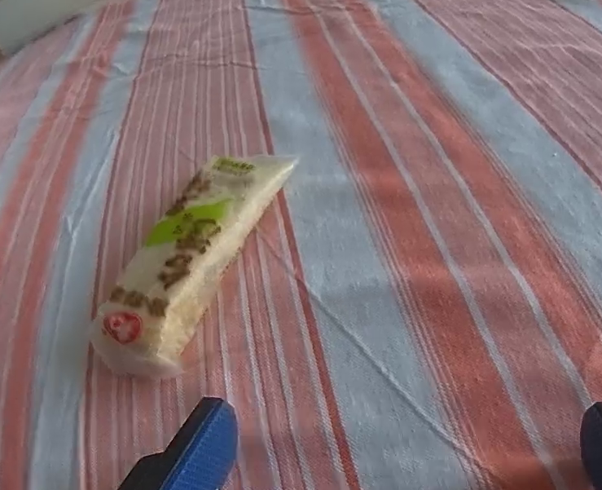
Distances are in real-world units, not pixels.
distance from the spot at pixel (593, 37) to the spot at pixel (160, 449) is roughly 27.3 centimeters
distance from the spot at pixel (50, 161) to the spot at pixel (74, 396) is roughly 16.9 centimeters
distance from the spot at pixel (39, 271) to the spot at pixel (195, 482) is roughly 15.0 centimeters
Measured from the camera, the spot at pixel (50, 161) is 27.1 centimeters away.
